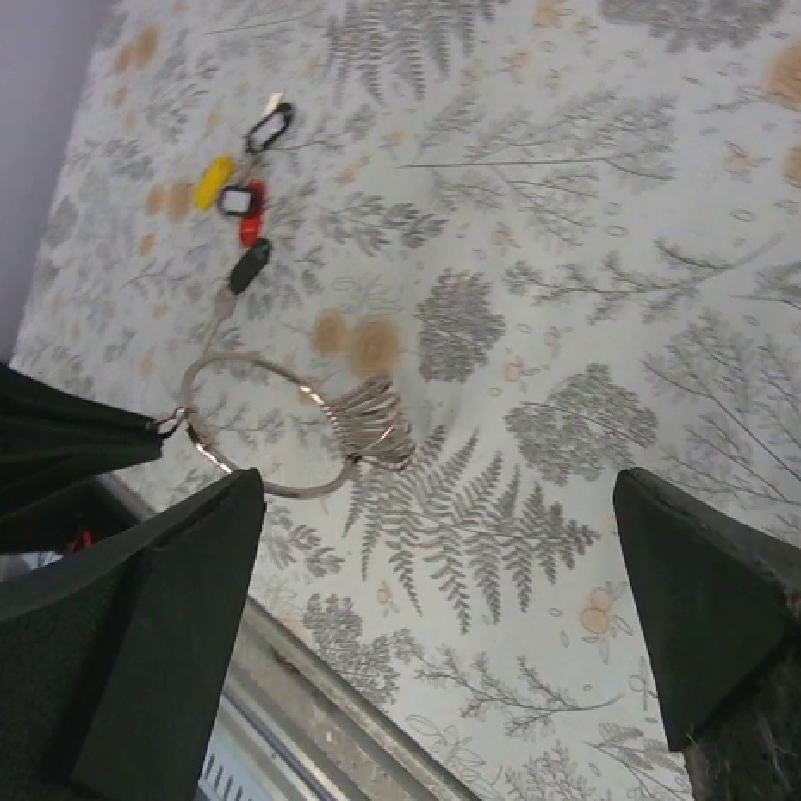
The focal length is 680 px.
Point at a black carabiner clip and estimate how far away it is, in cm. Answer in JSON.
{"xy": [271, 128], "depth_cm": 47.5}
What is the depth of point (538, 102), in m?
0.344
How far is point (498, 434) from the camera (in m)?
0.337
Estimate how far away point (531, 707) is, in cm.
31.0
